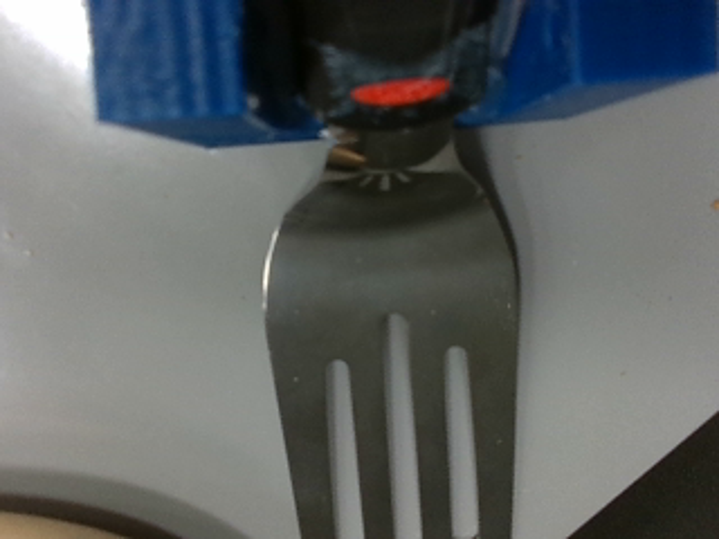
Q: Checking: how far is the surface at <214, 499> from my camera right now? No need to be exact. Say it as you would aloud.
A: Five inches
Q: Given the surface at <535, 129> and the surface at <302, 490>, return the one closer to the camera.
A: The surface at <535, 129>
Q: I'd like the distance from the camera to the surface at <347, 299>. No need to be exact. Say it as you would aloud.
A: Four inches
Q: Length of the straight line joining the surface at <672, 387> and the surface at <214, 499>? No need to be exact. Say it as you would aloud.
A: Four inches
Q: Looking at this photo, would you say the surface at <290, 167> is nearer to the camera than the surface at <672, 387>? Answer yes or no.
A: Yes
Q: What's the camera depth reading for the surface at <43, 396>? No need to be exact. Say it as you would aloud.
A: Five inches
